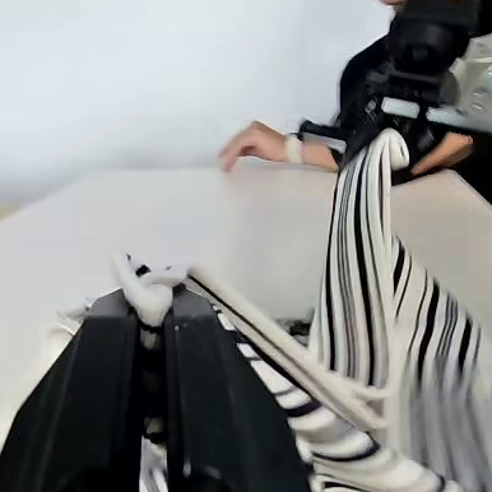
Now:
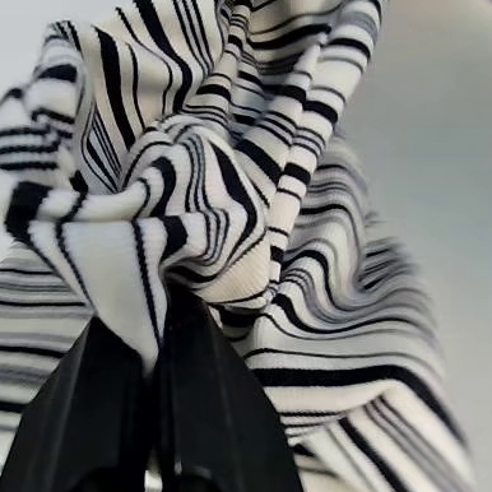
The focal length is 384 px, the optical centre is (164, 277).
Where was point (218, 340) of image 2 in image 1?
on the gripper
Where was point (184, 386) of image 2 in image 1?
on the gripper
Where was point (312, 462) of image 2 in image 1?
out of view
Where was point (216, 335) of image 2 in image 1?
on the gripper
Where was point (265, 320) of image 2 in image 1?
out of view
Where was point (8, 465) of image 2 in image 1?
on the gripper
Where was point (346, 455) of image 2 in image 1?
out of view
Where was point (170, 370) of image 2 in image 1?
on the gripper
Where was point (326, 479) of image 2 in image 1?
out of view
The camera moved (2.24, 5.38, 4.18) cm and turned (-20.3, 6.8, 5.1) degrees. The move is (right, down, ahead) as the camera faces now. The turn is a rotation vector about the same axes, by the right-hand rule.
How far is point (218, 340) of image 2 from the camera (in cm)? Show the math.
Same point in image 1: it moves with the camera, so can't triangulate
Estimated depth ≈ 6.6 cm
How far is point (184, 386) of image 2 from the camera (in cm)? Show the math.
Same point in image 1: it moves with the camera, so can't triangulate
Estimated depth ≈ 5.9 cm
